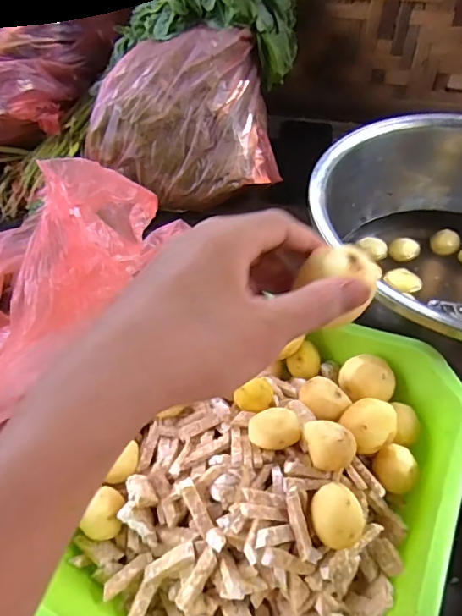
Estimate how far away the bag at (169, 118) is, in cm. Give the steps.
Opposite edges: (83, 155), (274, 156)
True size ≈ 23.1 cm
Apparent size = √((274 − 83)² + (156 − 155)²) = 191 px
Focal length ≈ 490 px
Distance from the camera = focal length × true size ÷ apparent size = 490 × 23.1 ÷ 191 = 59.3 cm
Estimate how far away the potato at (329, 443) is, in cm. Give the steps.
Opposite edges: (306, 446), (356, 446)
True size ≈ 3.3 cm
Apparent size = 356 − 306 = 50 px
Distance from the camera = focal length × true size ÷ apparent size = 490 × 3.3 ÷ 50 = 32.3 cm
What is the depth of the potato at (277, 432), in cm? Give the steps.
Opposite edges: (247, 429), (301, 429)
True size ≈ 3.6 cm
Apparent size = 301 − 247 = 54 px
Distance from the camera = focal length × true size ÷ apparent size = 490 × 3.6 ÷ 54 = 32.7 cm
